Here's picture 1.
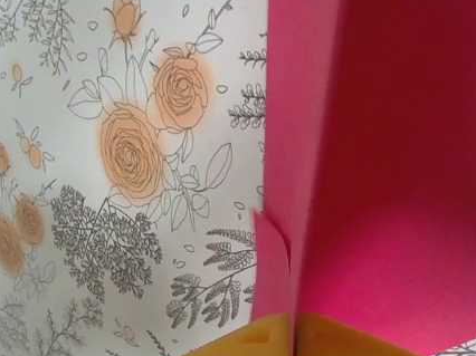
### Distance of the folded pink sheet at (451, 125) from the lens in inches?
3.7 inches

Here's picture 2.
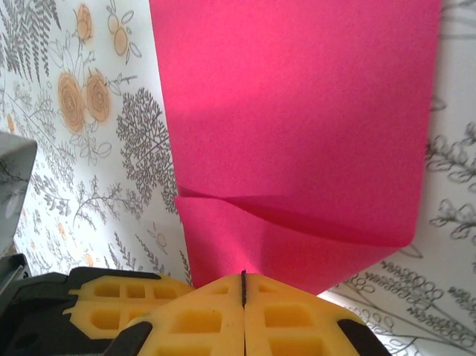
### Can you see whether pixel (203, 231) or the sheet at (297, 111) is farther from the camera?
Pixel (203, 231)

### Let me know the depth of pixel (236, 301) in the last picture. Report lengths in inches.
2.8 inches

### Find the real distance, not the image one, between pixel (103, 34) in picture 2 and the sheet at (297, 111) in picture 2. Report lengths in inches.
4.7 inches

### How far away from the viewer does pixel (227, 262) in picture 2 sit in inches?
4.8 inches

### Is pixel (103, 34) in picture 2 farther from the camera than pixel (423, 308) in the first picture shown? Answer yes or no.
Yes

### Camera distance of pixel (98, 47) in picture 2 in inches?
6.0 inches

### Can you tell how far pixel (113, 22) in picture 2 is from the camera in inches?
5.5 inches

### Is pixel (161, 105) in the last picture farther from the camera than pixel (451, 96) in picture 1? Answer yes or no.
Yes

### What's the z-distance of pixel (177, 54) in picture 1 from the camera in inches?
6.2 inches

